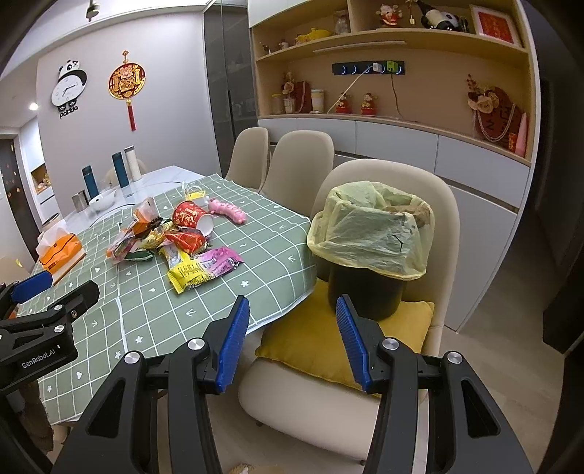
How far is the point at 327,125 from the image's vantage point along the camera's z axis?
1.10m

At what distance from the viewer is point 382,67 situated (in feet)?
2.90

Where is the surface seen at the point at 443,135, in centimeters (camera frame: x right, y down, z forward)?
(60.8, -44.3, 67.6)

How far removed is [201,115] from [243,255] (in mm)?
2200

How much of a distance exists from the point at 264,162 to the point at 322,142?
1.761 ft

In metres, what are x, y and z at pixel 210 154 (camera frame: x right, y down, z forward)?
(-0.890, -0.987, 2.188)

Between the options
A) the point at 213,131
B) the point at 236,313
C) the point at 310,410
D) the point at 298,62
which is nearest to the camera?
the point at 236,313

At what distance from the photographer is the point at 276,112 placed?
146.4 centimetres

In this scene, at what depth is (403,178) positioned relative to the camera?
0.50 meters

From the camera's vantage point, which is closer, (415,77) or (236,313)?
(236,313)

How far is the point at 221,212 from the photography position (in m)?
0.56

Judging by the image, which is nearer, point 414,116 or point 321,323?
point 321,323

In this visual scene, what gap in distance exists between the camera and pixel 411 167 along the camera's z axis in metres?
0.50

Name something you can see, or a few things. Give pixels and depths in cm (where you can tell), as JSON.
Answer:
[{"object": "yellow liner", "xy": [369, 233], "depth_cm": 36.1}, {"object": "pink toy", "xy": [228, 212], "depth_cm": 53.9}, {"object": "green checked tablecloth", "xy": [256, 233], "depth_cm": 48.1}, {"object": "orange tissue box", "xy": [60, 252]}, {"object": "tipped red paper cup", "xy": [190, 216], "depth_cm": 44.2}]

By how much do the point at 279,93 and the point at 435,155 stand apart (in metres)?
1.26

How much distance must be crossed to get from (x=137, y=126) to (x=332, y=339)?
230.7cm

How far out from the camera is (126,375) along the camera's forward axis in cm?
5.1

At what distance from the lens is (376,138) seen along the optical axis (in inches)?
36.38
